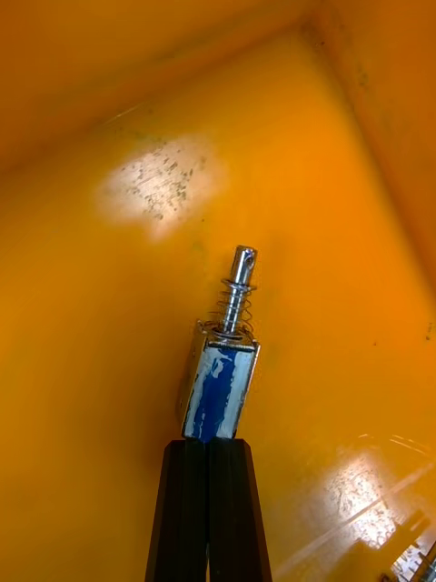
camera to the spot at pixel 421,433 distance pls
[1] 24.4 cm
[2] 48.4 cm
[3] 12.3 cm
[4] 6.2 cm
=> 3
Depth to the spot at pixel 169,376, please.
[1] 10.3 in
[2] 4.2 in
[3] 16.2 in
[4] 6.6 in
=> 2
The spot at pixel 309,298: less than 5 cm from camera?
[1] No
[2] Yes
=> 1
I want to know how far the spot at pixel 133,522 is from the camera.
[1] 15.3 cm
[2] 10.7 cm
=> 2
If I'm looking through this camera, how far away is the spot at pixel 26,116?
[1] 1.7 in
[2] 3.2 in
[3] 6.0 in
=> 2
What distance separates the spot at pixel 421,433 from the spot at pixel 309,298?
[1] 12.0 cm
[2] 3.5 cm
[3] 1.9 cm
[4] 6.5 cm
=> 4
